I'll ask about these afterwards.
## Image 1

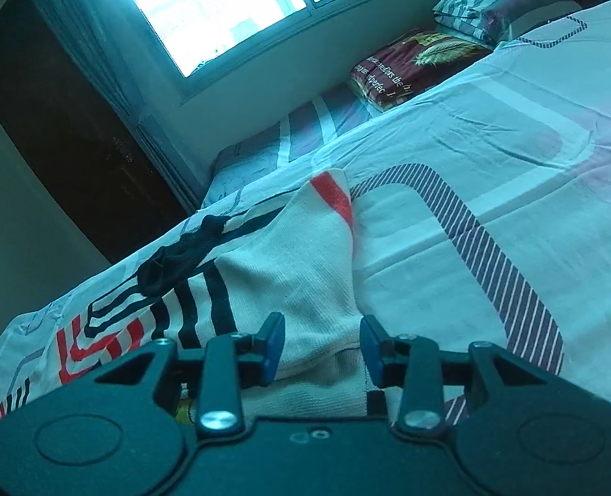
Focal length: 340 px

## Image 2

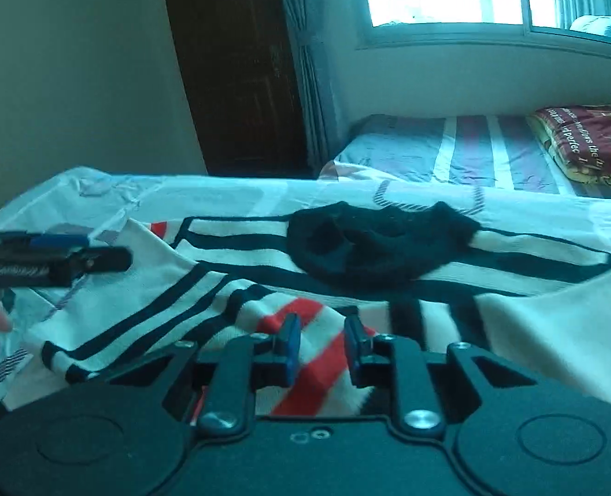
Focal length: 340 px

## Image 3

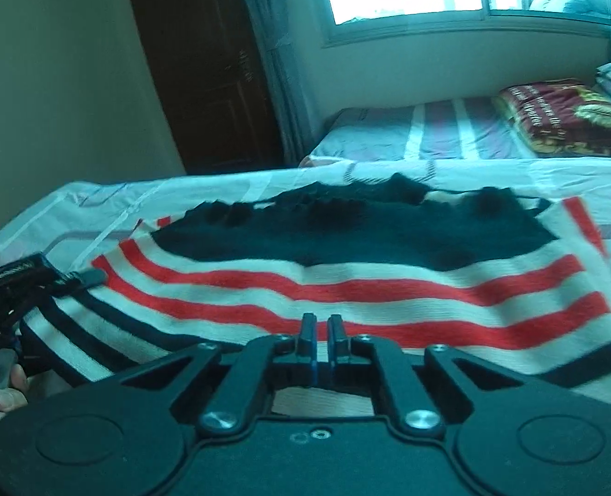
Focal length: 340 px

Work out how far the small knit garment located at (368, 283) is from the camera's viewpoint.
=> 0.8ft
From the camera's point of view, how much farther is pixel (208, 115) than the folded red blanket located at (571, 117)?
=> 4.1ft
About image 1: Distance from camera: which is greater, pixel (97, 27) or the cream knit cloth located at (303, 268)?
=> pixel (97, 27)
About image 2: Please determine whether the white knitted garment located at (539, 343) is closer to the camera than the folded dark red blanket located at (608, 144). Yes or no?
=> yes
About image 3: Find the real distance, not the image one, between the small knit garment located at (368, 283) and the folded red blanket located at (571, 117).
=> 3.9ft
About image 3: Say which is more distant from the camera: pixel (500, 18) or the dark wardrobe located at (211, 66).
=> the dark wardrobe located at (211, 66)
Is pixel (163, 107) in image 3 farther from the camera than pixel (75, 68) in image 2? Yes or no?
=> yes
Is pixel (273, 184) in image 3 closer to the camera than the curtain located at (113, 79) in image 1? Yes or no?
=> yes
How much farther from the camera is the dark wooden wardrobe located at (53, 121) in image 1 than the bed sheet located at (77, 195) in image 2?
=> 3.6ft
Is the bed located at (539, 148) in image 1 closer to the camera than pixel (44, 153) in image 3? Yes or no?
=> yes
